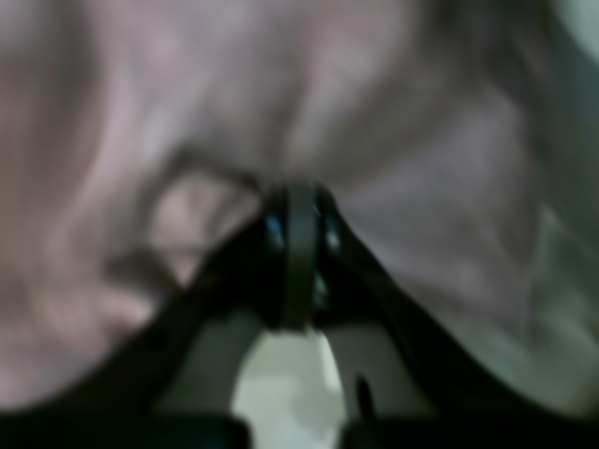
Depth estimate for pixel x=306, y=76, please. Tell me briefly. The range from the camera to pixel x=306, y=76 is 15.1 cm.
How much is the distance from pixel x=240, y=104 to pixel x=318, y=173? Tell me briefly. In the real scene, pixel x=240, y=104 and pixel x=318, y=173 are separated by 4.6 cm, point to point.
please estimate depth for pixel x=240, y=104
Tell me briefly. In camera coordinates, pixel x=240, y=104 has a depth of 15.0 cm.
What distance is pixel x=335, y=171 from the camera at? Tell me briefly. Pixel x=335, y=171 appears at a camera distance of 15.5 cm.
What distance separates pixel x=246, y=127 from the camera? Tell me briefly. From the lens, pixel x=246, y=127 is about 15.2 cm away.
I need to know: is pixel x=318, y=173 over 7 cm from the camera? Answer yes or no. Yes.
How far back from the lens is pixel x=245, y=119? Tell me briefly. Pixel x=245, y=119 appears at a camera distance of 15.1 cm.
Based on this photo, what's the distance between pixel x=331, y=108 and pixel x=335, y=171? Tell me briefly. Pixel x=331, y=108 and pixel x=335, y=171 are 2.8 cm apart.
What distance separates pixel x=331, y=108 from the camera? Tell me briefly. Pixel x=331, y=108 is at a depth of 15.3 cm.
